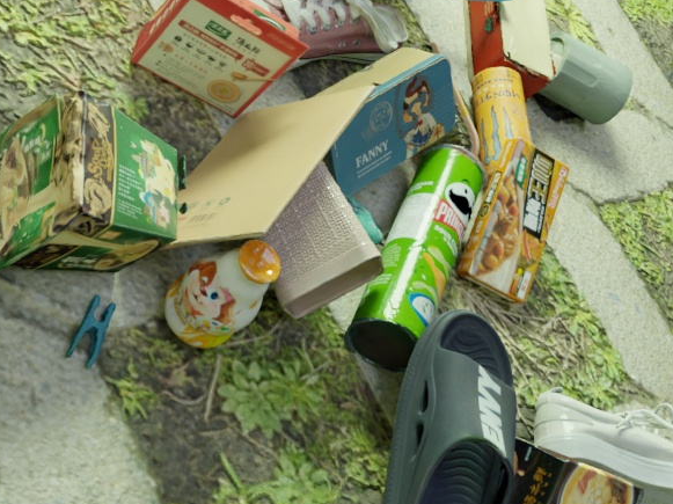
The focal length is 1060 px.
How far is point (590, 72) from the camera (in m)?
1.28
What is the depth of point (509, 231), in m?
1.07
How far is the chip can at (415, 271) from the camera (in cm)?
99.2
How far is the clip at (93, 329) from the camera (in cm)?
78.5
